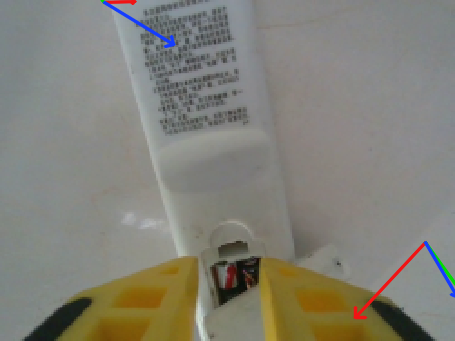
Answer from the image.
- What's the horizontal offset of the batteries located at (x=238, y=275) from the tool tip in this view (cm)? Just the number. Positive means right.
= 0.3
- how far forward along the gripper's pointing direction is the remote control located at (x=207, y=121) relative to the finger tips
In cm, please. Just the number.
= 2.7
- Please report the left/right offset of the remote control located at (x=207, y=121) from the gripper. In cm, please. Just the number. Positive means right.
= -0.8
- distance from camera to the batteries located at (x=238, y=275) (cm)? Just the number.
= 11.1
